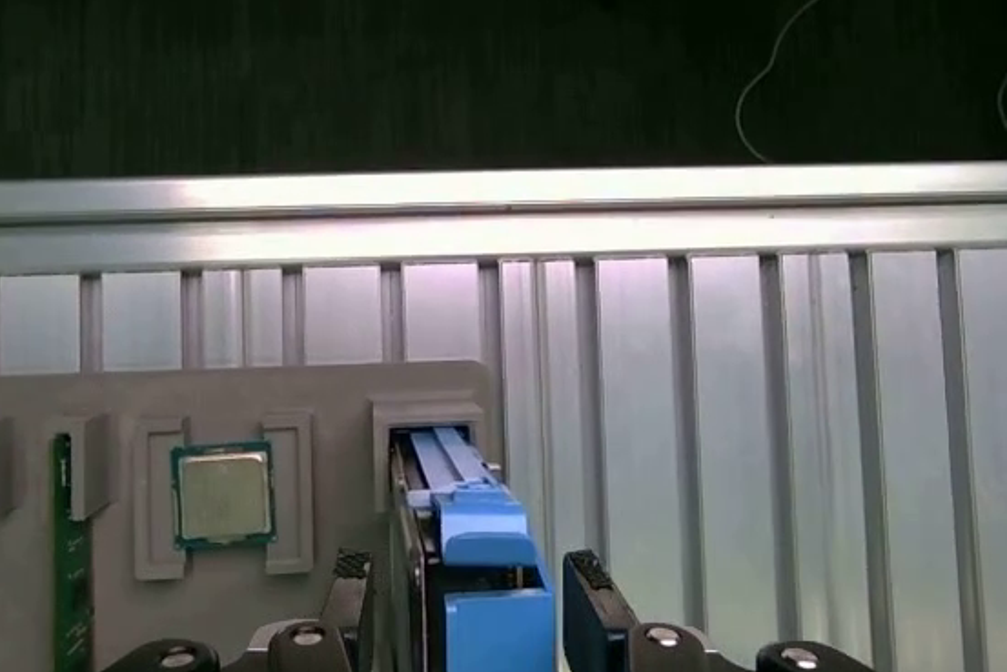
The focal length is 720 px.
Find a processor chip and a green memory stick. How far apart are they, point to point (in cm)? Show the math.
Processor chip: pixel (221, 494), depth ≈ 26.1 cm
Green memory stick: pixel (70, 590), depth ≈ 25.1 cm
Gap in the image plane ≈ 6.0 cm
Depth gap = 26.1 - 25.1 = 1.0 cm
Straight-line distance = sqrt(gap in the image plane^2 + depth gap^2) = sqrt(6.0^2 + 1.0^2) = 6.1 cm
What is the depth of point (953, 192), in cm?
30.7
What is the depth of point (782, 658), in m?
0.101
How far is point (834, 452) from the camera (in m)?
0.298
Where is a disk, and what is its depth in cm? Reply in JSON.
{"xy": [479, 552], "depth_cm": 13.1}
